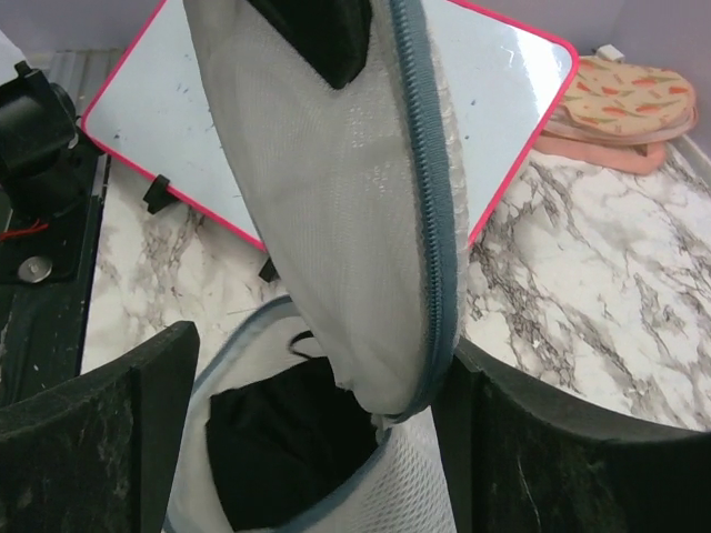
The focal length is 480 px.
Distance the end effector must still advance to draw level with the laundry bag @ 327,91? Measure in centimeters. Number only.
1.5
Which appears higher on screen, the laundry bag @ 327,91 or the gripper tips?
the laundry bag @ 327,91
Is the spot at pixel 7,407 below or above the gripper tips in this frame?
below
